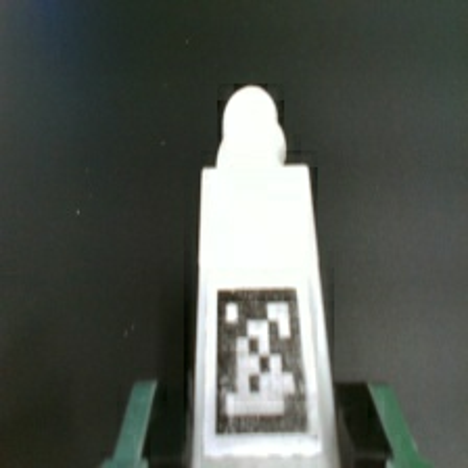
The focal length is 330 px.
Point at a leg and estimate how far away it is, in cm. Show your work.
Position in the image: (260, 241)
Opposite edges: (199, 276), (318, 276)
Size in pixels = 318 − 199 = 119 px
True size ≈ 2.5 cm
Depth = focal length × true size / size in pixels = 330 × 2.5 / 119 = 6.9 cm
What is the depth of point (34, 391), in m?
0.105
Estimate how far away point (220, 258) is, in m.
0.072
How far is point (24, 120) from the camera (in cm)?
14.6
